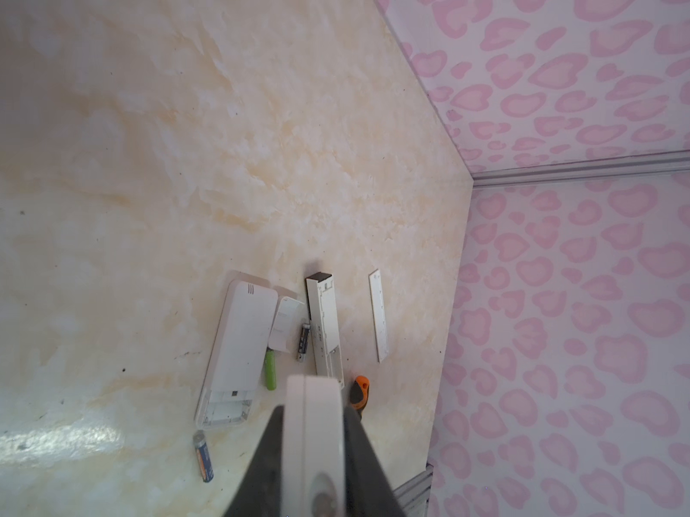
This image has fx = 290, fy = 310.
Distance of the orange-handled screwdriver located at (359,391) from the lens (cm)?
43.0 centimetres
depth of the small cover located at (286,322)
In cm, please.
32.3 centimetres
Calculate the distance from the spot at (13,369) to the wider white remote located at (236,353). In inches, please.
5.8 inches
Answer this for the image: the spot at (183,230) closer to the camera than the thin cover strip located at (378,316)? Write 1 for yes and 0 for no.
1
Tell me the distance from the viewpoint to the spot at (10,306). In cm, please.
15.0 centimetres
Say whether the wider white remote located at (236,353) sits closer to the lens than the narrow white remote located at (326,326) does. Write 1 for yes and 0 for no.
1
